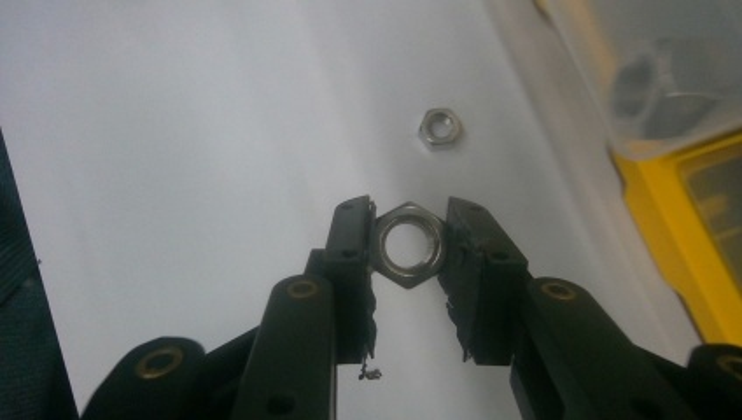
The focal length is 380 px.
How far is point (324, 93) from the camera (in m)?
0.225
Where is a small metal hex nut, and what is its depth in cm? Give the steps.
Pixel: (441, 119)
Opposite edges: (425, 143), (454, 113)
Size in the image = √((454 - 425)² + (143 - 113)²) = 42 px
Real size ≈ 2.3 cm
Distance from the camera = focal length · real size / size in the image = 380 · 2.3 / 42 = 20.8 cm
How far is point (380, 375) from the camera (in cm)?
20.4
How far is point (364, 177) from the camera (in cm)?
21.8
